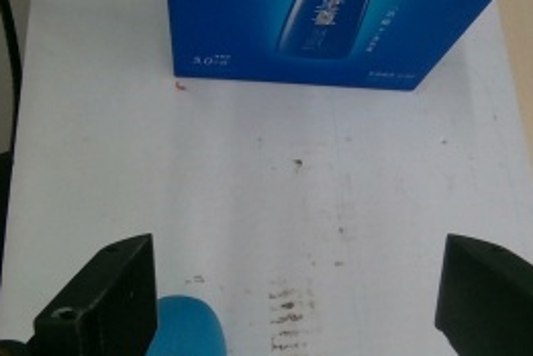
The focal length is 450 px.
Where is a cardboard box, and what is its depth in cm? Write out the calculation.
Location: (366, 39)
Endpoints: (172, 41), (454, 41)
Size in pixels = 454 − 172 = 282 px
Actual size ≈ 24.3 cm
Distance = focal length × actual size ÷ size in pixels = 450 × 24.3 ÷ 282 = 38.8 cm
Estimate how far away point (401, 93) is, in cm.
45.7
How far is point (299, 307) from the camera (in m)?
0.388
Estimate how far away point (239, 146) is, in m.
0.420
